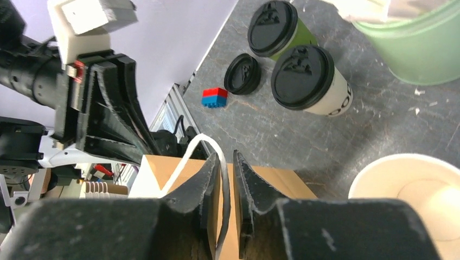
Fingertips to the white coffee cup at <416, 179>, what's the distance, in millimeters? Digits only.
229

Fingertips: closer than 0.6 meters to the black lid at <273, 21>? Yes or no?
yes

